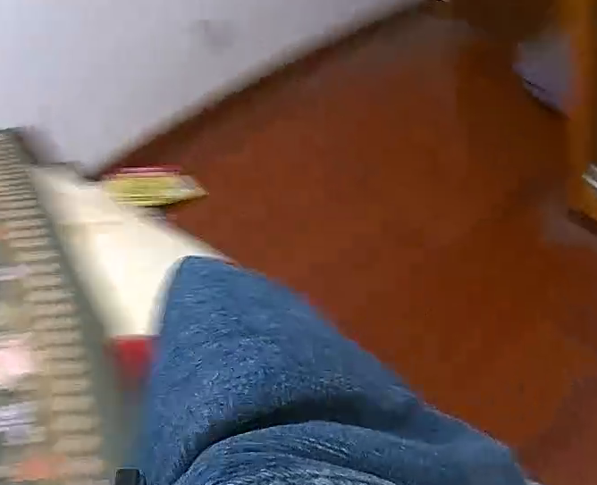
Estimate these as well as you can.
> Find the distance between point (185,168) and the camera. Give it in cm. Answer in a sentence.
Point (185,168) appears at a camera distance of 146 centimeters.
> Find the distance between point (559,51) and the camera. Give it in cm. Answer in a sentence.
Point (559,51) appears at a camera distance of 111 centimeters.
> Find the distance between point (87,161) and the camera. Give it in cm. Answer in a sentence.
Point (87,161) appears at a camera distance of 147 centimeters.
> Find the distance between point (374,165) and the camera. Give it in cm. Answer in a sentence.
Point (374,165) appears at a camera distance of 129 centimeters.
